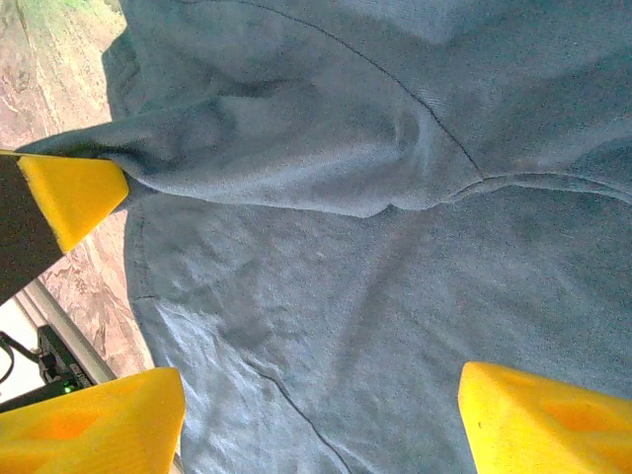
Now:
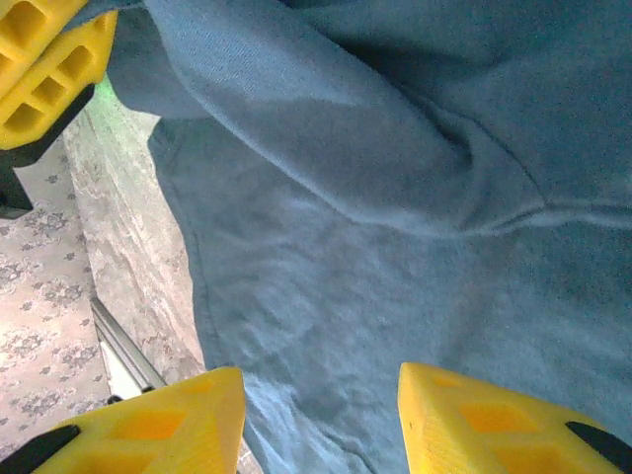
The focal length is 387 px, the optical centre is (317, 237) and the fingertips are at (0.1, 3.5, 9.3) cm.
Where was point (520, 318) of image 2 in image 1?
[437, 255]
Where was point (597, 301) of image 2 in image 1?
[497, 243]
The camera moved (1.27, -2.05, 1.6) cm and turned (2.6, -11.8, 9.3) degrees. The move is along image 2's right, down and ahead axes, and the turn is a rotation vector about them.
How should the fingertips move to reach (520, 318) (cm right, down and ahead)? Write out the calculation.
Match in image 1: (437, 255)
Lens distortion: small
Corrected for the turn = (437, 255) rotated by (-2.6, 11.8, -9.3) degrees = (535, 247)
Shift in y = 247 - 318 = -71 px
Pixels from centre = 247 - 237 = 10 px
Depth = (focal length * move down - pixels from centre * move ahead) / shift = (387 * (-2.05) - 10 * 1.6) / (-71) = (-793.35 - 16) / (-71) = -809.35 / (-71) = 11.4 cm
Right of the camera = (x - centre x) * depth / focal length = (520 - 317) * 11.4 / 387 = 6.0 cm
Down from the camera = (y - centre y) * depth / focal length = (318 - 237) * 11.4 / 387 = 2.4 cm
Offset = (right, down, depth) - fingertips = (6.0, 2.4, 11.4) - (0.1, 3.5, 9.3) = (5.9, -1.1, 2.1) cm
Between the fingers? no
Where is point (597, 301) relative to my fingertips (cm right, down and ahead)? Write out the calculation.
Match in image 1: (497, 243)
Lens distortion: small
Corrected for the turn = (497, 243) rotated by (-2.6, 11.8, -9.3) degrees = (605, 222)
Shift in y = 222 - 301 = -79 px
Pixels from centre = 222 - 237 = -15 px
Depth = (focal length * move down - pixels from centre * move ahead) / shift = (387 * (-2.05) - (-15) * 1.6) / (-79) = (-793.35 - (-24)) / (-79) = -769.35 / (-79) = 9.7 cm
Right of the camera: about 7.2 cm
Down from the camera: about 1.6 cm
Offset = (right, down, depth) - fingertips = (7.2, 1.6, 9.7) - (0.1, 3.5, 9.3) = (7.1, -1.9, 0.4) cm
Between the fingers? no
